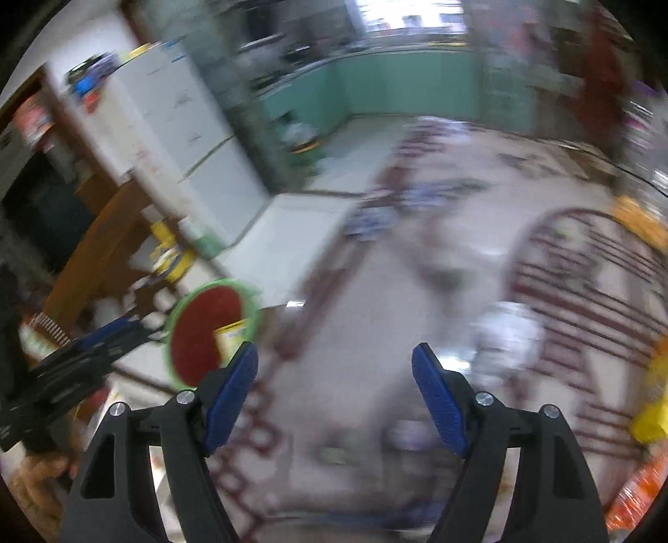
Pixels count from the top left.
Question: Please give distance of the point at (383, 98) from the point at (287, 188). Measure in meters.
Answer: Roughly 1.432 m in a straight line.

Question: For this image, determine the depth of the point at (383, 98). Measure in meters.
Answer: Roughly 2.068 m from the viewpoint.

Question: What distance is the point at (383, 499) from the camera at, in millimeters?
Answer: That's 163 mm.

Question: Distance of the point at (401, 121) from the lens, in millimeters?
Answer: Approximately 2076 mm.

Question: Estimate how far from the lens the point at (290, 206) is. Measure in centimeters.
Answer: Close to 172.7 cm.

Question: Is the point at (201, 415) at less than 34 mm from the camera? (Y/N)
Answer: N

